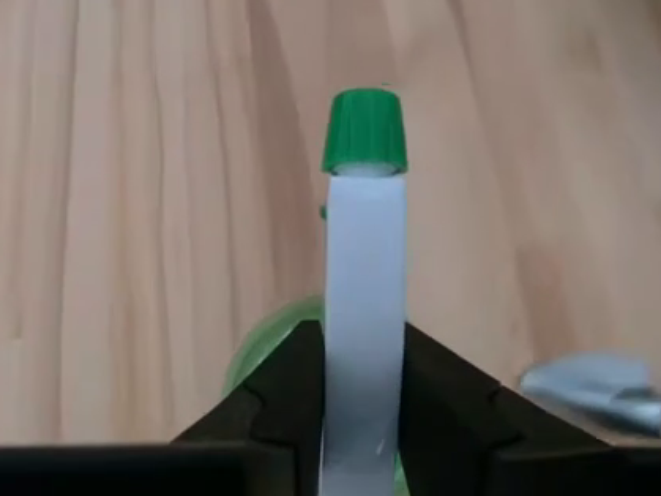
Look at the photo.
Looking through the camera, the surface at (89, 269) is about 281 mm away.
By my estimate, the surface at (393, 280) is 89 mm from the camera.
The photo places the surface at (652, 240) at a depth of 304 mm.
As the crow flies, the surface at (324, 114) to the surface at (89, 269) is 168 mm.
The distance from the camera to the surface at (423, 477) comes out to 80 mm.
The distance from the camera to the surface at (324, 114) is 322 mm.
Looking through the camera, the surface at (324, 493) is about 89 mm away.
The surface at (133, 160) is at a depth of 305 mm.
